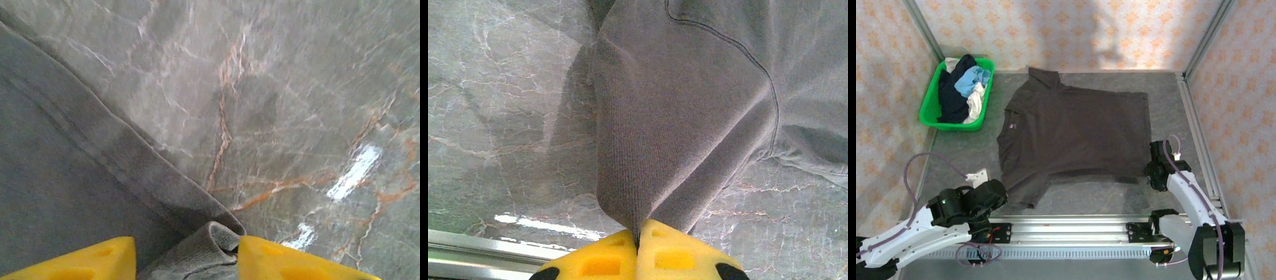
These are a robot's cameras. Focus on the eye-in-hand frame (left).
Query: Is the tool tip left of the shirt at <116, 161>?
Result: Nope.
Query: Give the along-axis distance from the fingertip plane to the shirt at <116, 161>.
Result: Close to 4.3 cm.
